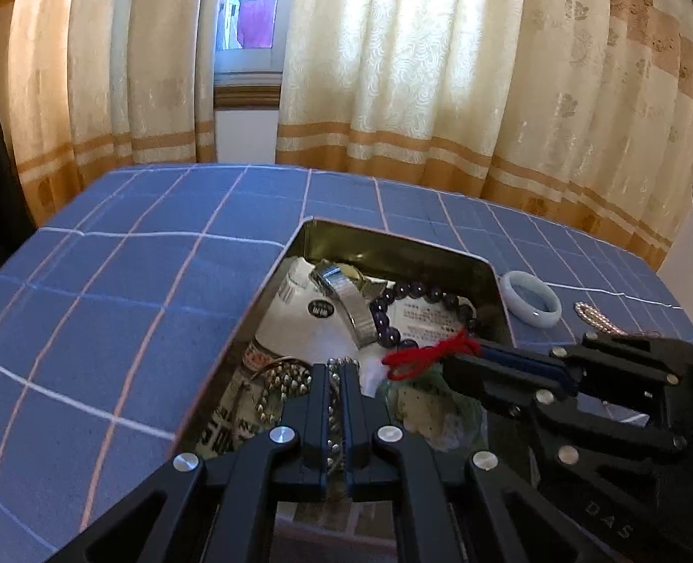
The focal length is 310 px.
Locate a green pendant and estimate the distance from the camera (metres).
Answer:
(427,405), 0.171 metres

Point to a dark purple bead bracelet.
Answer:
[389, 328]

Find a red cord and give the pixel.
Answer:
[427, 354]

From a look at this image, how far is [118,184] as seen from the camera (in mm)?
342

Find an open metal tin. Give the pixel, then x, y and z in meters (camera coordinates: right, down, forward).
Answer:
(392, 243), at (0.034, -0.028, 0.231)

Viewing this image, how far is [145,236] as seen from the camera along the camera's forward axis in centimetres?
25.4

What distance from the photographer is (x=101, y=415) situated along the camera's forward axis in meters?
0.122

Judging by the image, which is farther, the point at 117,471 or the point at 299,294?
the point at 299,294

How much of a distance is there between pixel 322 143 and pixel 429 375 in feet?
2.251

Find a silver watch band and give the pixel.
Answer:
[352,298]

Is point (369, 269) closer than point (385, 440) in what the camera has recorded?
No

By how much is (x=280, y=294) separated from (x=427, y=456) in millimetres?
162

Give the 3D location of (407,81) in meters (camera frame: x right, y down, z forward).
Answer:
(0.145, -0.459, 0.596)

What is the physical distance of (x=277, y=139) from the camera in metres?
0.669

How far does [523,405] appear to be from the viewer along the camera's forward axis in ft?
0.308

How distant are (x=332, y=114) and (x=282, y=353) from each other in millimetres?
683

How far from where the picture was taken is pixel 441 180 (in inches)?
31.74

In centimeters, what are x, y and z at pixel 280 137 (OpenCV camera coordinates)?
(-15.2, -34.0, 66.2)

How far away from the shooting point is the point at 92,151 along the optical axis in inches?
22.89

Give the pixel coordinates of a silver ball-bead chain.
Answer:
(287,384)

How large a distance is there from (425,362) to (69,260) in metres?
0.319

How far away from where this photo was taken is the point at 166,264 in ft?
0.749

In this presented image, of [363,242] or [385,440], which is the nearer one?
[385,440]
